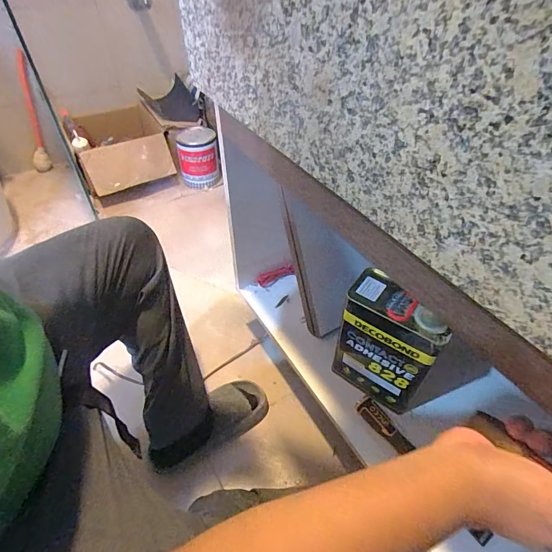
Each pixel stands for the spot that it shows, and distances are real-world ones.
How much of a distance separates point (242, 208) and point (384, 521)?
0.69 m

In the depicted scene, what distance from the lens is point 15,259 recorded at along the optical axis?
1.798ft

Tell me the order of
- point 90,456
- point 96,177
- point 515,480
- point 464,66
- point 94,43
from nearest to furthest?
point 464,66 < point 515,480 < point 90,456 < point 96,177 < point 94,43

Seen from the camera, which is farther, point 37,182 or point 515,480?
point 37,182

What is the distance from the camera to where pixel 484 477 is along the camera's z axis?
0.827 feet

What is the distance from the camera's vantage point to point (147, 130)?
1.57m

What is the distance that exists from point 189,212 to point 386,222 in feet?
4.13

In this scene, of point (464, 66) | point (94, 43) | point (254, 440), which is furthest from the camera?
point (94, 43)

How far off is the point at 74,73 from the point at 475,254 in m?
2.00

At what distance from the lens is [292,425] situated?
850 millimetres

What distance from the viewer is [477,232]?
9.71 inches

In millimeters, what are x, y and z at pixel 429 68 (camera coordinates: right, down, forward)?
(97, -131, 230)

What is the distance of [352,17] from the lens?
0.874 ft

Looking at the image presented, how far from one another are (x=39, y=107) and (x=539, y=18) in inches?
73.68

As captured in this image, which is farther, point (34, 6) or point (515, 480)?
point (34, 6)

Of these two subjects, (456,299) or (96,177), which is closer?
(456,299)

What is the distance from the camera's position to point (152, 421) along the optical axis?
0.71 meters

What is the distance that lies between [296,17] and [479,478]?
1.288 ft

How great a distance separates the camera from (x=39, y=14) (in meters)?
1.52

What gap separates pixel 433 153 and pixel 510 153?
0.173 feet

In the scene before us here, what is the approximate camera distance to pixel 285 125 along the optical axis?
1.309 ft

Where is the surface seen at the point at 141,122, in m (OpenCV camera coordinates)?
(-0.578, -0.661, 1.574)

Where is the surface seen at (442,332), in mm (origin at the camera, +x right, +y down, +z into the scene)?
(249, 85, 546)
